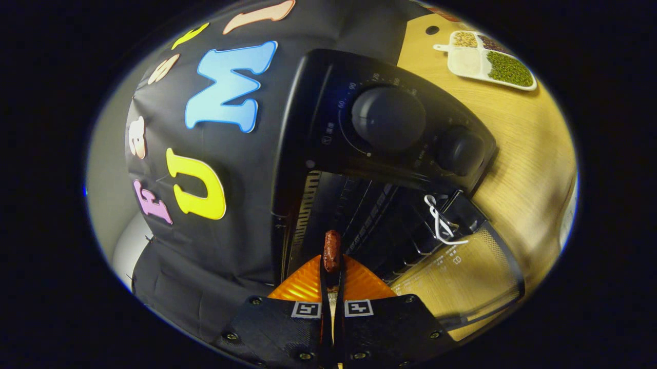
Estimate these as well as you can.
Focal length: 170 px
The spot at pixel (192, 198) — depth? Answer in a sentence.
It's roughly 0.485 m from the lens.
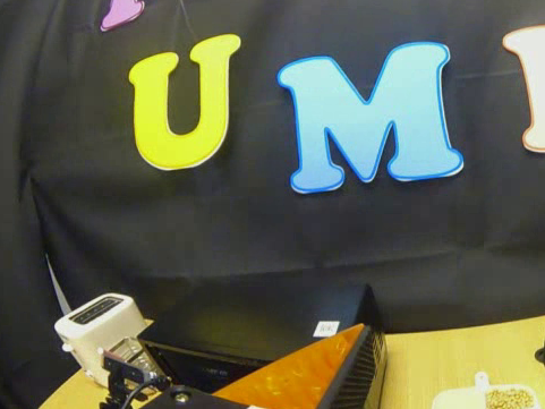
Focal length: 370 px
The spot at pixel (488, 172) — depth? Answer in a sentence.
It's roughly 0.554 m from the lens.
